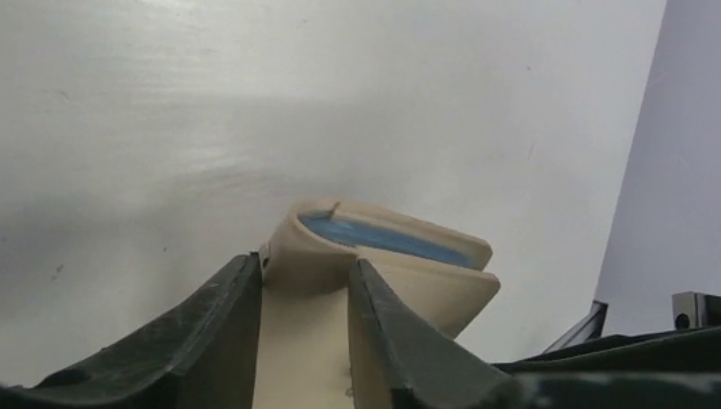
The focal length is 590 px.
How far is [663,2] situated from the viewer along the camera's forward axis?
63.0 centimetres

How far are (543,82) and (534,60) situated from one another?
2.7 cm

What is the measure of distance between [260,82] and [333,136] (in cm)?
5.0

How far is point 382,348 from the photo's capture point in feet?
0.287

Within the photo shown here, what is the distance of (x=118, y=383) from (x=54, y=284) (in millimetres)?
114

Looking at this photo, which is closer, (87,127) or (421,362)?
(421,362)

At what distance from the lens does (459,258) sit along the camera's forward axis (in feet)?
0.625

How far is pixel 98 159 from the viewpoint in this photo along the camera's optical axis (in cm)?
16.6

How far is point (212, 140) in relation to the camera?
0.198 m

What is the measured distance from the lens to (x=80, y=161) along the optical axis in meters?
0.162

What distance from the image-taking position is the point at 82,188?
0.540ft

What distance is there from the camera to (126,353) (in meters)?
0.082

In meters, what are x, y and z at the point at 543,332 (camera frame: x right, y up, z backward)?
(0.178, -0.125, -0.587)

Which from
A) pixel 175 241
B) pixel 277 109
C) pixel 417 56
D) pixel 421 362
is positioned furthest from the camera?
pixel 417 56

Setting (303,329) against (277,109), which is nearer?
(303,329)

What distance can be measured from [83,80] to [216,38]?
4.8 cm

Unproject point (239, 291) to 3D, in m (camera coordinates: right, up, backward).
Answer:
(-0.023, -0.017, -0.113)

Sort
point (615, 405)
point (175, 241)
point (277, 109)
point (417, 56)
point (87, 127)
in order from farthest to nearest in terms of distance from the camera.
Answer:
point (417, 56)
point (277, 109)
point (175, 241)
point (87, 127)
point (615, 405)

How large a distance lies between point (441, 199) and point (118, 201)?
206 mm

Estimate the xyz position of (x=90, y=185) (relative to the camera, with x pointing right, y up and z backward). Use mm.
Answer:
(-79, 6, -166)

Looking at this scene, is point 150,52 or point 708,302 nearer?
point 150,52

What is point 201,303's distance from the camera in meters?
0.106

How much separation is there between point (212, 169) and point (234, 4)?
0.055 metres
